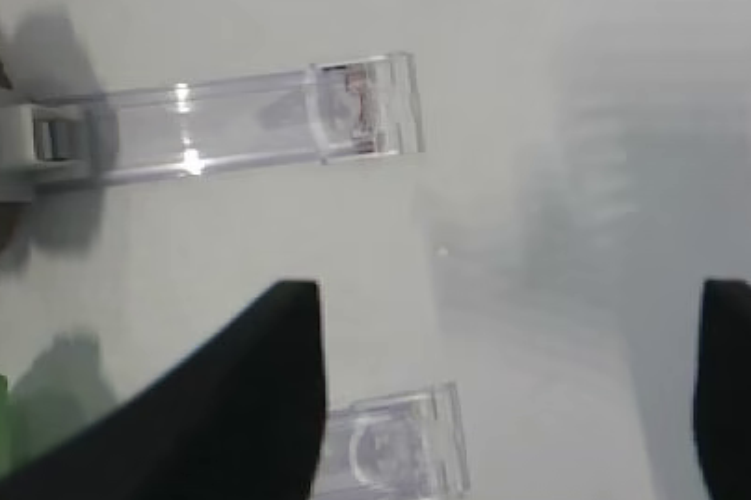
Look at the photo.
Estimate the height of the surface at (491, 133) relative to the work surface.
Its height is 0.0 cm.
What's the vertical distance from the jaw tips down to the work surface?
The tips are 21.6 cm up.
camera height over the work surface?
The camera is at 34.0 cm.
